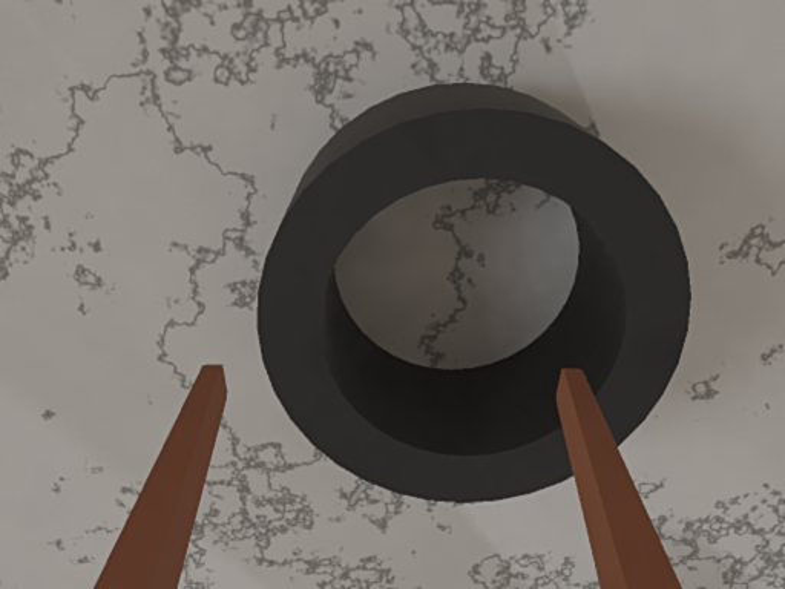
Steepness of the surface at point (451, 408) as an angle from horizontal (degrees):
90°
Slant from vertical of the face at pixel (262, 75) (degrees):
90°
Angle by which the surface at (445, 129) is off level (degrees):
0°
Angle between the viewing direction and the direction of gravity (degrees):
23°
